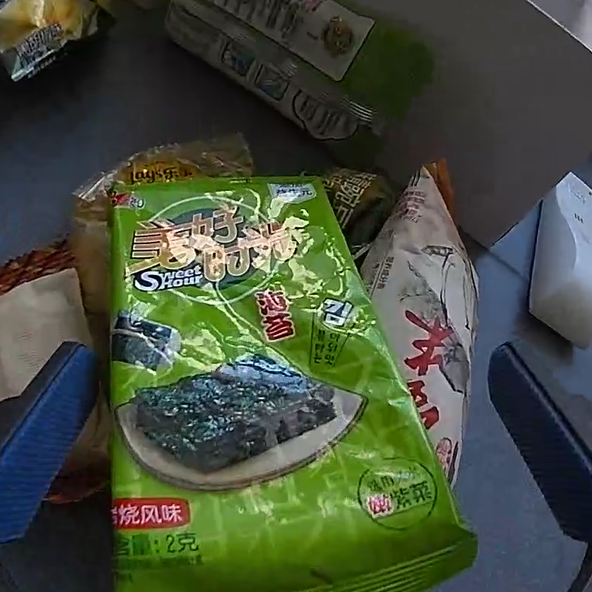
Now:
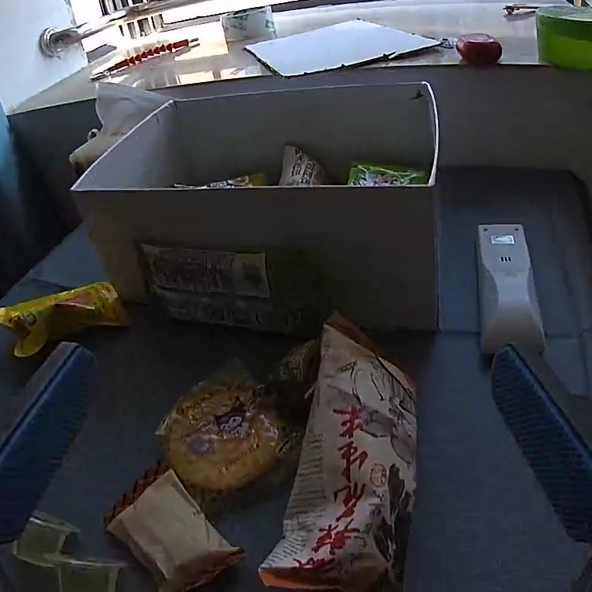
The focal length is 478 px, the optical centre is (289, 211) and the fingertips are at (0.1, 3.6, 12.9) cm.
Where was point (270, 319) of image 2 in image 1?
[310, 108]
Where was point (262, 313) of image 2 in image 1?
[307, 95]
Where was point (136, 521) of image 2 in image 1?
out of view
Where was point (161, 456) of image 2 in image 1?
[66, 237]
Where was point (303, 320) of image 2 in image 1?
[354, 135]
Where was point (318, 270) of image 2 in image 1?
[421, 87]
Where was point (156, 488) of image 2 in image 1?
[37, 289]
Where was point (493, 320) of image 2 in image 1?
[563, 278]
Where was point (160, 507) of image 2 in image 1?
[29, 323]
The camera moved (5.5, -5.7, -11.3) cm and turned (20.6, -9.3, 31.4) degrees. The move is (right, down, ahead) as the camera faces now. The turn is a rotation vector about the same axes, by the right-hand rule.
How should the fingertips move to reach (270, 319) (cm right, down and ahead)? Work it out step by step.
In image 1: (310, 108)
Lens distortion: small
Without the rotation = (310, 108) rotated by (-20.6, 9.3, -31.4) degrees = (374, 257)
Parallax in x = 374 - 270 = 104 px
Pixels from centre = 374 - 289 = 85 px
Depth = (focal length * move right - pixels from centre * move ahead) / parallax = (478 * 5.5 - 85 * (-11.3)) / 104 = (2629 - (-960.5)) / 104 = 3589.5 / 104 = 34.5 cm
Right of the camera: about -1.4 cm
Down from the camera: about 8.0 cm
From the fingertips = (right, down, depth) - fingertips = (-1.4, 8.0, 34.5) - (0.1, 3.6, 12.9) = (-1.5, 4.4, 21.6) cm
If I closed now, would that point be between the fingertips? no
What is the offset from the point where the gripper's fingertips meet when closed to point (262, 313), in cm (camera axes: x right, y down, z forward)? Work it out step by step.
In image 1: (307, 95)
Lens distortion: small
Without the rotation = (307, 95) rotated by (-20.6, 9.3, -31.4) degrees = (365, 247)
Parallax in x = 365 - 262 = 103 px
Pixels from centre = 365 - 289 = 76 px
Depth = (focal length * move right - pixels from centre * move ahead) / parallax = (478 * 5.5 - 76 * (-11.3)) / 103 = (2629 - (-858.8)) / 103 = 3487.8 / 103 = 33.9 cm
Right of the camera: about -2.0 cm
Down from the camera: about 7.4 cm
From the fingertips = (right, down, depth) - fingertips = (-2.0, 7.4, 33.9) - (0.1, 3.6, 12.9) = (-2.1, 3.8, 21.0) cm
If I closed now, would that point be between the fingertips? no
